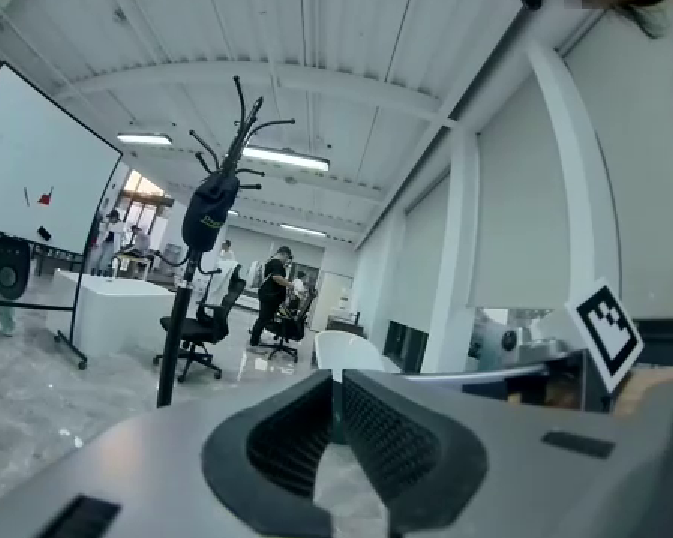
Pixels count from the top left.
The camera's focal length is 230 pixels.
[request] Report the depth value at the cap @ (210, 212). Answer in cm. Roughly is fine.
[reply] 61 cm or so.
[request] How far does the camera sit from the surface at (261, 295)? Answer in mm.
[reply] About 3138 mm from the camera.
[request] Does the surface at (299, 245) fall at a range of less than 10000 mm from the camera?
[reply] Yes.
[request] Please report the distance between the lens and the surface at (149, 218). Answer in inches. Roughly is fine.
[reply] Looks like 170 in.
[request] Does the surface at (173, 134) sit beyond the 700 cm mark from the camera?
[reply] No.
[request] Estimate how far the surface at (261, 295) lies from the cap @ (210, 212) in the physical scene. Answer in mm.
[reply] It comes to 2677 mm.
